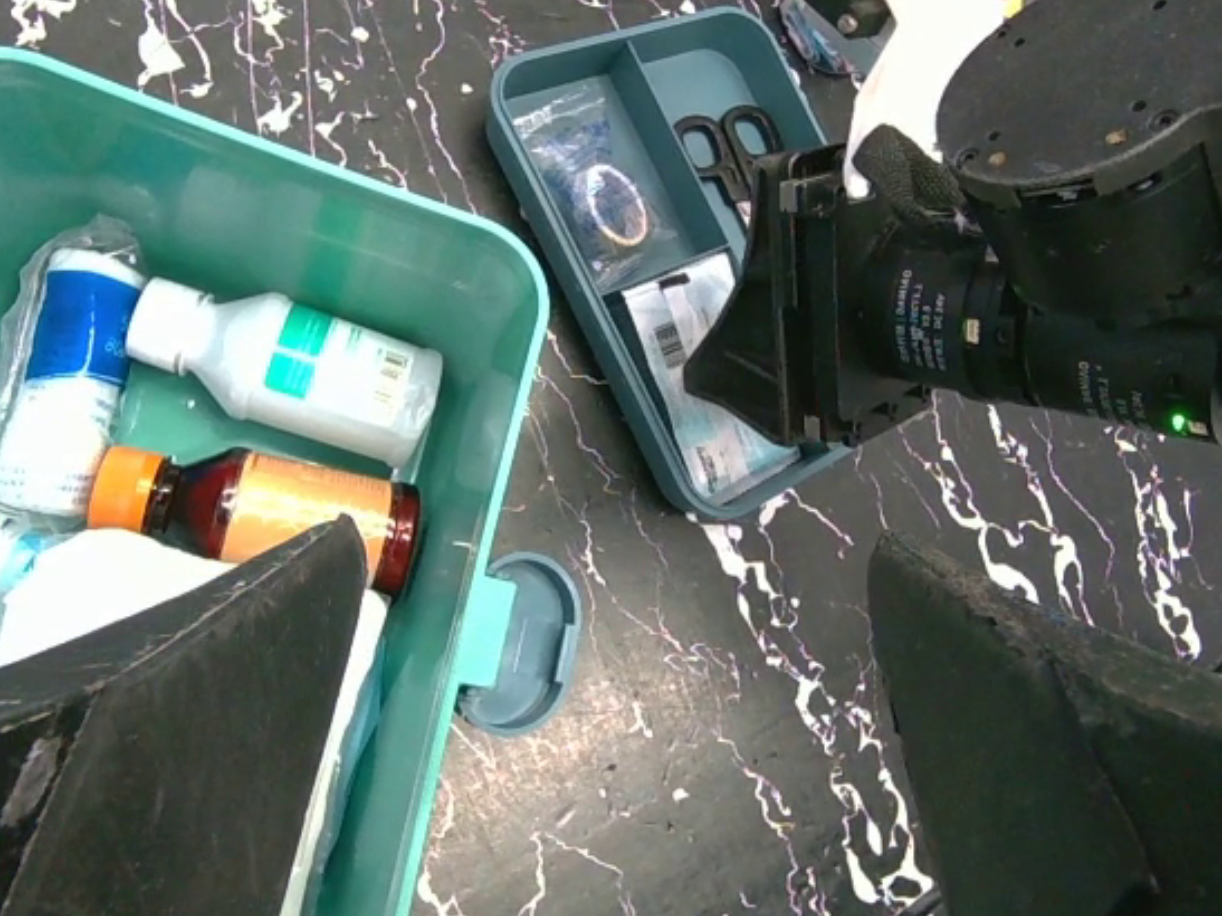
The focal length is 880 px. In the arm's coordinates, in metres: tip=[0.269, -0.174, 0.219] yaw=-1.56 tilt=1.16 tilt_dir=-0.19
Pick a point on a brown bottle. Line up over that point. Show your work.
Brown bottle: pixel (231, 506)
Going straight down, the gripper lands at: (483, 580)
Error right in the image ≈ -0.061 m
Error up in the image ≈ 0.026 m
Image right, in the arm's axes = (cos(yaw), sin(yaw)) = (cos(-1.56), sin(-1.56)) = (0.011, -1.000)
Image up, in the arm's axes = (-sin(yaw), cos(yaw)) = (1.000, 0.011)
Move = error right · image right + error up · image up = -0.061 · (0.011, -1.000) + 0.026 · (1.000, 0.011) = (0.025, 0.061) m
Target = tip + move = (0.269, -0.174) + (0.025, 0.061) = (0.294, -0.113) m
Distance to move = √(0.025² + 0.061²) = 0.066 m
Lined up to begin with (within 0.02 m)? 0.066 ≥ 0.02, so no
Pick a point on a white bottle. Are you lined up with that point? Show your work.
White bottle: pixel (282, 363)
Going straight down, the gripper lands at: (483, 580)
Error right in the image ≈ -0.050 m
Error up in the image ≈ 0.075 m
Image right, in the arm's axes = (cos(yaw), sin(yaw)) = (cos(-1.56), sin(-1.56)) = (0.011, -1.000)
Image up, in the arm's axes = (-sin(yaw), cos(yaw)) = (1.000, 0.011)
Move = error right · image right + error up · image up = -0.050 · (0.011, -1.000) + 0.075 · (1.000, 0.011) = (0.074, 0.051) m
Target = tip + move = (0.269, -0.174) + (0.074, 0.051) = (0.343, -0.123) m
Distance to move = √(0.074² + 0.051²) = 0.090 m
Lined up (within 0.02 m)? 0.090 ≥ 0.02, so no
